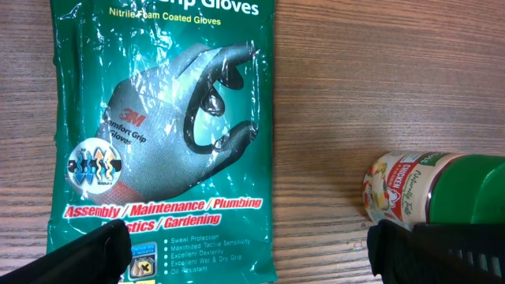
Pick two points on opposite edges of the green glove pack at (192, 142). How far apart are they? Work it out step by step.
Actual size ≈ 12.9 cm
Endpoints: (56, 142), (271, 142)
Size in the image = 271 - 56 = 215 px
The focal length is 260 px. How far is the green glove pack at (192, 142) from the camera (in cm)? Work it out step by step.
Distance from the camera = focal length * actual size / size in the image = 260 * 12.9 / 215 = 15.6 cm
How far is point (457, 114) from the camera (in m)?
0.229
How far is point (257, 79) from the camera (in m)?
0.170
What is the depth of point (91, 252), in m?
0.073
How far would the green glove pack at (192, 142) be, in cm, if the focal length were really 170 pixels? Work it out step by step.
Distance from the camera = focal length * actual size / size in the image = 170 * 12.9 / 215 = 10.2 cm
